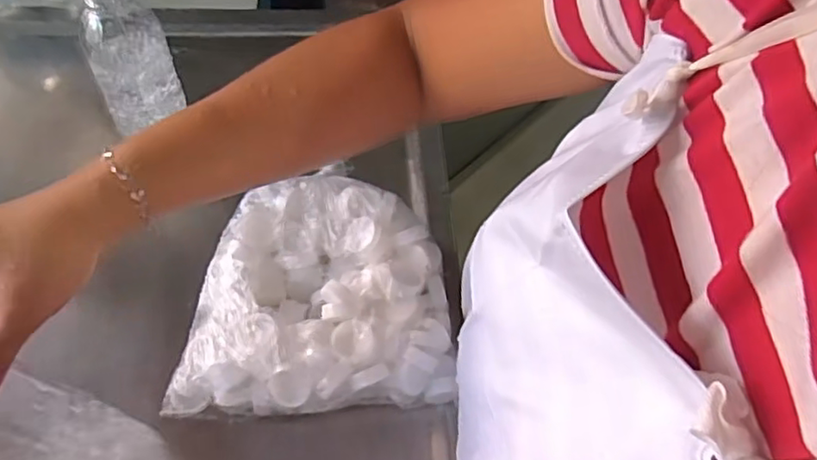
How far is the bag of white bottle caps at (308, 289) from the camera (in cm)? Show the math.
Edge pixels: (164, 392), (455, 392)
Physical span ~ 24.5 cm
Apparent span = 455 - 164 = 291 px
Focal length ~ 610 px
Depth = focal length * physical span / apparent span = 610 * 24.5 / 291 = 51.4 cm
